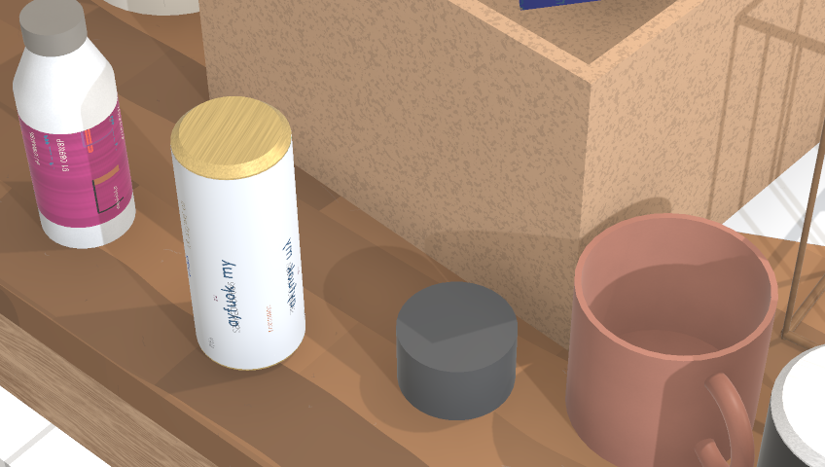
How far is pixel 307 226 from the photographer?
3.157ft

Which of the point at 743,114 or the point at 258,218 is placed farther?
the point at 743,114

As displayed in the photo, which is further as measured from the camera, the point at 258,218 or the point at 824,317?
the point at 824,317

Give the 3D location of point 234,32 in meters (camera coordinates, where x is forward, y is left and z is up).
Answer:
(0.966, 0.092, 0.104)

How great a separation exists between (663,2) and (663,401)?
0.347m

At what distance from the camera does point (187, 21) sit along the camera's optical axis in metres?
1.081

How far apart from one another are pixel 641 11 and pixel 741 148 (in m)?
0.175

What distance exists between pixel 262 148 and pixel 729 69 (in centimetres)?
22.7

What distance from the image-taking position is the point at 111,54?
106.1cm

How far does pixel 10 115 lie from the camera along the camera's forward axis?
3.363 ft

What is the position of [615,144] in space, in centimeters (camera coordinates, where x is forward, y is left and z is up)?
(82.4, -9.0, 3.9)

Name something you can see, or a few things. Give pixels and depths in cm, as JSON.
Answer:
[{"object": "can", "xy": [240, 231], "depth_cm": 82.2}, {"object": "cylinder", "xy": [456, 350], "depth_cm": 85.6}]

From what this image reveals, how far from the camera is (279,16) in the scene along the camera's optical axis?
0.927m

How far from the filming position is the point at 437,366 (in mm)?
849

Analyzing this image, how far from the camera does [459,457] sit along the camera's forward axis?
2.808ft

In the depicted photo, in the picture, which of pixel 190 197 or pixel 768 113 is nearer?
pixel 190 197

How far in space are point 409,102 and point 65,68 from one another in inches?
6.41

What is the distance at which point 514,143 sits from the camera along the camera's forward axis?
2.762ft
